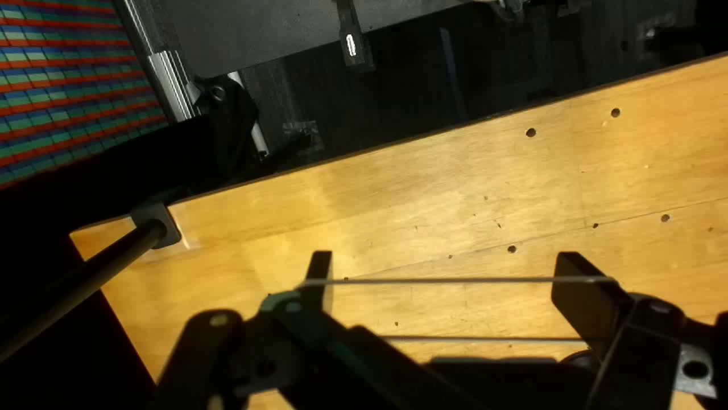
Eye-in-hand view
What's the 3D distance the spot at (333, 216) to the spot at (252, 360)? Tell me briefly.
Approximately 36.9 centimetres.

Compare the depth of the spot at (418, 380) and the spot at (401, 347); which is closer to the camera? Tell me briefly.
The spot at (418, 380) is closest.

What's the distance to the spot at (673, 377) from the camera position? Tell me briefly.
Around 8.3 centimetres.

how far away is the spot at (435, 323) from the camera in this shot
Tell me briefly.
Maybe 51.7 centimetres.

the spot at (588, 81) or the spot at (252, 360) nearer to camera
Tell me briefly.
The spot at (252, 360) sits closer.

